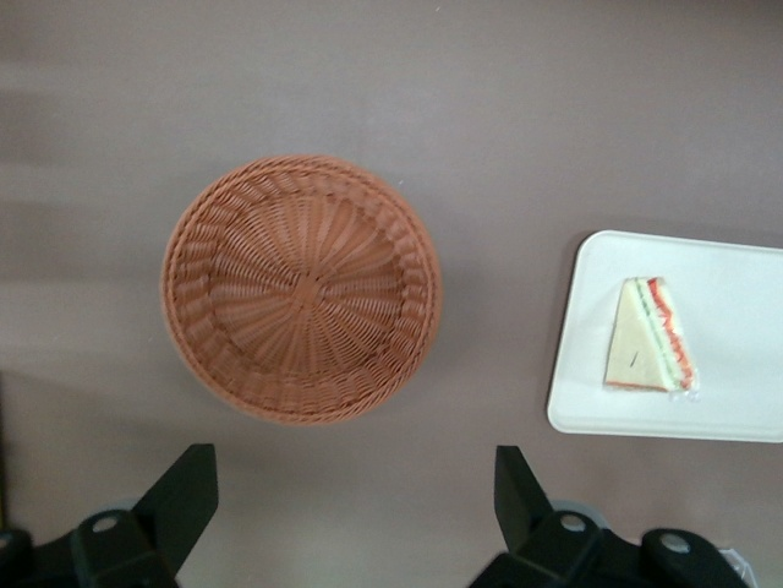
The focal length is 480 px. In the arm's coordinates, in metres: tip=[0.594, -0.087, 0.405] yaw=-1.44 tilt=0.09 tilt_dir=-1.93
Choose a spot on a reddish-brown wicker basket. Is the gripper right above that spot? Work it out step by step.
Reddish-brown wicker basket: pixel (302, 288)
Spot straight below the gripper: (353, 275)
Gap right in the image: about -0.058 m
Gap up in the image: about -0.014 m
Image right, in the arm's axes = (cos(yaw), sin(yaw)) = (cos(-1.44), sin(-1.44)) = (0.130, -0.991)
Image up, in the arm's axes = (-sin(yaw), cos(yaw)) = (0.991, 0.130)
Move = gap right * image right + gap up * image up = -0.058 * (0.130, -0.991) + (-0.014) * (0.991, 0.130) = (-0.021, 0.056) m
Goal = tip + move = (0.594, -0.087) + (-0.021, 0.056) = (0.573, -0.031) m
Length of the move = sqrt((-0.021)^2 + 0.056^2) = 0.060 m
Lined up (within 0.02 m)? 0.060 >= 0.02, so no
